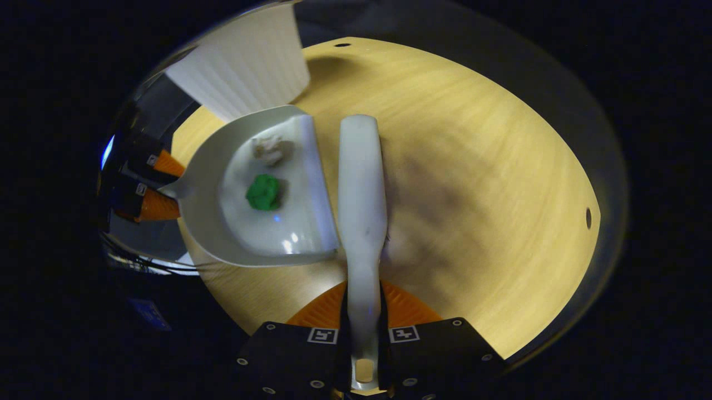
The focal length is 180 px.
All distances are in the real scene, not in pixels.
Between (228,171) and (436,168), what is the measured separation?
0.863ft

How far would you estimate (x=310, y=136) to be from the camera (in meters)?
0.20

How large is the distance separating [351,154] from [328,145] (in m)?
0.09

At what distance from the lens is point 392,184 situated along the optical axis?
0.18 meters

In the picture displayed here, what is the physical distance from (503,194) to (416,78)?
9.56 inches

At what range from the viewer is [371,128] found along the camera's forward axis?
0.13 meters

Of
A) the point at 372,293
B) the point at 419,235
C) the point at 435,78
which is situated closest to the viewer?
the point at 372,293

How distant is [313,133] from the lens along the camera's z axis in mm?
198

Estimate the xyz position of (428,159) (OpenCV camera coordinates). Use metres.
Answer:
(0.078, -0.056, 0.178)

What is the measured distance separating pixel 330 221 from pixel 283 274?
0.09 metres

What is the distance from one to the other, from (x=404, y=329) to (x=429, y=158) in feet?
0.59

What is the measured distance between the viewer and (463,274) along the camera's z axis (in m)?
0.15

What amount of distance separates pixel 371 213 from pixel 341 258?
77 millimetres

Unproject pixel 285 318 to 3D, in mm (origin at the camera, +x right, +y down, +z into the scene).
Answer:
(-84, 152, 156)

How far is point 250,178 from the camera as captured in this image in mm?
192

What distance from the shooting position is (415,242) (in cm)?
16.2

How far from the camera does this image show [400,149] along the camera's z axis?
0.18 m

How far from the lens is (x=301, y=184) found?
0.609ft

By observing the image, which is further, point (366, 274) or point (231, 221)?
point (231, 221)

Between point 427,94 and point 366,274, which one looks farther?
point 427,94

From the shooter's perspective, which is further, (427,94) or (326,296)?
(427,94)

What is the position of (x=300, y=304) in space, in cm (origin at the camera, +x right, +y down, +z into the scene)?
(-6.2, 12.4, 15.9)

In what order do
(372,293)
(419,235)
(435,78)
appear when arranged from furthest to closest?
(435,78), (419,235), (372,293)
